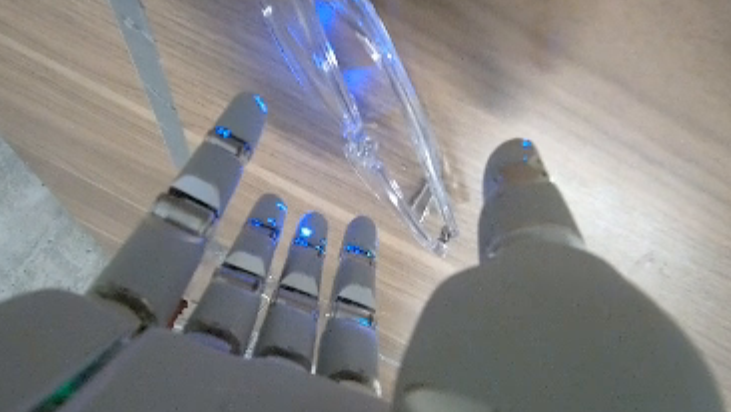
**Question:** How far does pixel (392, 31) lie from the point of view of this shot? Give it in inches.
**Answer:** 6.0 in.

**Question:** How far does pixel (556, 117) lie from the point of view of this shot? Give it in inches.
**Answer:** 6.0 in.

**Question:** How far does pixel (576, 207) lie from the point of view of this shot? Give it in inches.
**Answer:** 7.1 in.

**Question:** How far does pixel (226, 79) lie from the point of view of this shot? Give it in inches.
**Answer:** 8.3 in.

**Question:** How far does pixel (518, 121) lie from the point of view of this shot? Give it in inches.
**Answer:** 6.3 in.

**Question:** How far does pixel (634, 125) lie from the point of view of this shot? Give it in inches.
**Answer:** 5.6 in.

